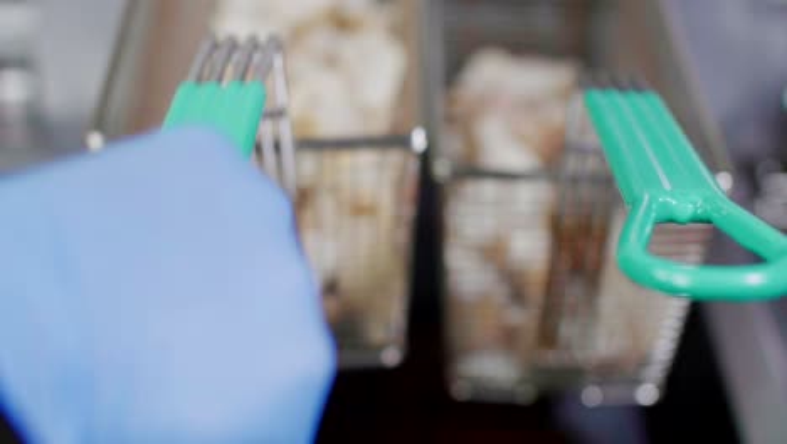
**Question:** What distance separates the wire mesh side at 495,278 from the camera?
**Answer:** Around 761 millimeters.

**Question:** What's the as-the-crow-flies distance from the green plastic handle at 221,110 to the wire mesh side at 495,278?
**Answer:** Around 268 millimeters.

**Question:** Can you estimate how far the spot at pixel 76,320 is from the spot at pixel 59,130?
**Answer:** Around 376 millimeters.

